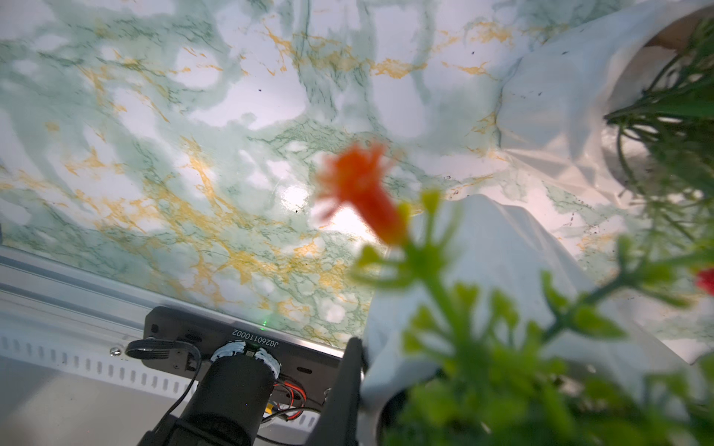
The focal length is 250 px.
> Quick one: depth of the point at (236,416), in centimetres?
21.9 centimetres
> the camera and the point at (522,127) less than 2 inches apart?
no
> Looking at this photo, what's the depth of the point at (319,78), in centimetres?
17.4 centimetres
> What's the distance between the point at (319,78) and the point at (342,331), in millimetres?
217 millimetres
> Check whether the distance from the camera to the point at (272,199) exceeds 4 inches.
yes
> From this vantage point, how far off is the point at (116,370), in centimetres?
25.0 centimetres
